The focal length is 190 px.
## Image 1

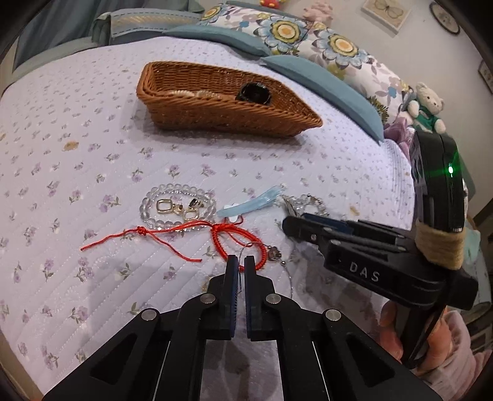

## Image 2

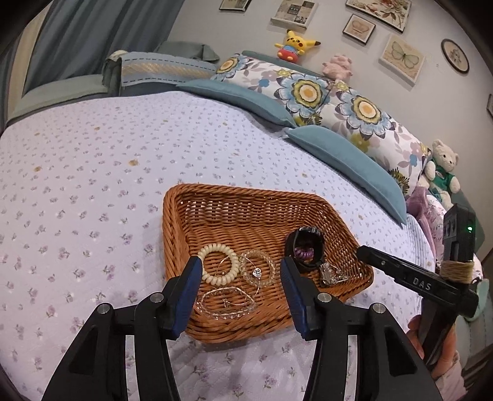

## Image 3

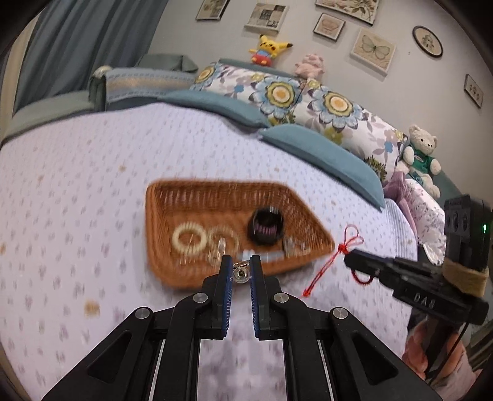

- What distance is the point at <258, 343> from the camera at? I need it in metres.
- 0.190 m
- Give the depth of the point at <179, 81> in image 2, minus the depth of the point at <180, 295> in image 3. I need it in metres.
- 0.647 m
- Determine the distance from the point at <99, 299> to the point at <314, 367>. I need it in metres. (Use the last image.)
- 0.232 m
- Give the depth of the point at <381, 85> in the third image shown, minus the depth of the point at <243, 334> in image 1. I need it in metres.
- 0.668 m
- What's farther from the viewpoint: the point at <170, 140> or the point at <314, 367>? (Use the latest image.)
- The point at <170, 140>
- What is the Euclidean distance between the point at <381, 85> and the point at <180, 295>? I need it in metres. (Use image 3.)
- 1.463 m
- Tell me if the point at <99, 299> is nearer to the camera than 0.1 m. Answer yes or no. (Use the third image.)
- No
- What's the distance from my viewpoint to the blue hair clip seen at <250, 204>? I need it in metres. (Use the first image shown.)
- 0.184 m
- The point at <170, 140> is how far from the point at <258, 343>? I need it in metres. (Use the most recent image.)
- 0.596 m
